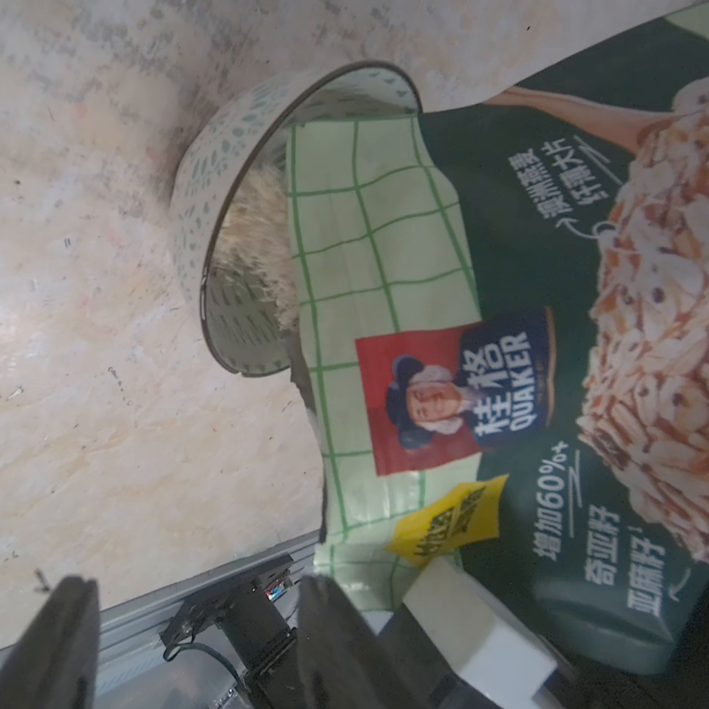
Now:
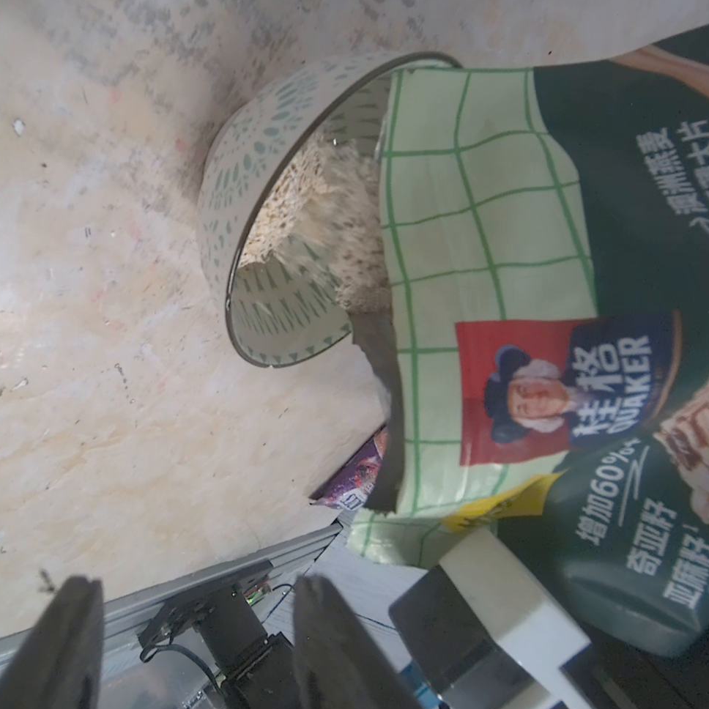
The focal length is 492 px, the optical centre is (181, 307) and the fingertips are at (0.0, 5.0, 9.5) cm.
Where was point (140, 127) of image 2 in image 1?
[109, 139]
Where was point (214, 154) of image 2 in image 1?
[183, 163]
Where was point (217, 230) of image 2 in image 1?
[187, 243]
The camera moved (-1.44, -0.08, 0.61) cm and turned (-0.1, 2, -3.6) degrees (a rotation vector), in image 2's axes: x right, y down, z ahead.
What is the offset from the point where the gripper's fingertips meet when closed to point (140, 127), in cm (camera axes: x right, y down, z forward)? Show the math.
Match in image 1: (109, 139)
Lens distortion: small
Without the rotation = (109, 139) rotated by (0.1, -2, 3.6) degrees = (102, 132)
Parallax in x = 102 - 140 = -38 px
Pixels from centre = 102 - 181 = -79 px
Depth = (focal length * move right - pixels from centre * move ahead) / parallax = (492 * (-1.44) - (-79) * 0.61) / (-38) = (-708.48 - (-48.19)) / (-38) = -660.29 / (-38) = 17.4 cm
Right of the camera: about -1.4 cm
Down from the camera: about -6.0 cm
From the fingertips = (right, down, depth) - fingertips = (-1.4, -6.0, 17.4) - (0.0, 5.0, 9.5) = (-1.4, -11.0, 7.9) cm
If I closed now, would that point be between the fingertips? no
